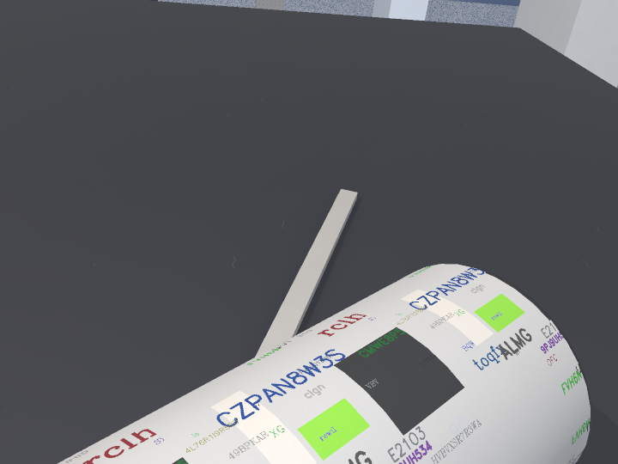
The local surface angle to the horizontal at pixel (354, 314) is 34°.
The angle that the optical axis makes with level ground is 32°.
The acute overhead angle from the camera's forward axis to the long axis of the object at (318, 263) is 12°.
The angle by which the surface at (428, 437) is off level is 31°.
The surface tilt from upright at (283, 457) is 79°.
